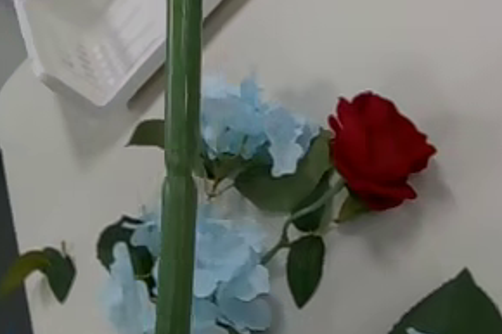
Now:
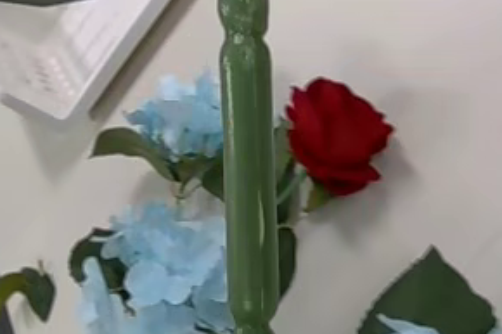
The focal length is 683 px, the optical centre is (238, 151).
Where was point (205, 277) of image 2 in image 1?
[232, 274]
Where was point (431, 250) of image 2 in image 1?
[464, 272]
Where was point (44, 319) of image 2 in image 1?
[61, 299]
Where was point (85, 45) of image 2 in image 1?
[130, 38]
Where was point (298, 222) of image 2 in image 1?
[328, 231]
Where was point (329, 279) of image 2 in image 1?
[354, 291]
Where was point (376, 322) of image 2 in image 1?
out of view
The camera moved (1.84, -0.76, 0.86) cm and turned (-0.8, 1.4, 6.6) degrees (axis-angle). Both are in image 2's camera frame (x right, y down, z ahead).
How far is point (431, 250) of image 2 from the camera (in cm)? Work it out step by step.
In image 1: (464, 272)
Lens distortion: small
Corrected for the turn = (464, 272) rotated by (0.8, -1.4, -6.6) degrees = (457, 236)
Disparity in x = 457 − 431 = 26 px
Pixels from centre = 457 − 238 = 219 px
Depth = (focal length × move right − pixels from centre × move ahead) ÷ disparity = (683 × 1.84 − 219 × 0.86) ÷ 26 = (1256.72 − 188.34) ÷ 26 = 1068.38 ÷ 26 = 41.1 cm
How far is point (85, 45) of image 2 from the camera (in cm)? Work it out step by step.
In image 1: (130, 38)
Lens distortion: small
Corrected for the turn = (130, 38) rotated by (0.8, -1.4, -6.6) degrees = (100, 42)
Disparity in x = 100 − 85 = 15 px
Pixels from centre = 100 − 238 = -138 px
Depth = (focal length × move right − pixels from centre × move ahead) ÷ disparity = (683 × 1.84 − (-138) × 0.86) ÷ 15 = (1256.72 − (-118.68)) ÷ 15 = 1375.4 ÷ 15 = 91.7 cm
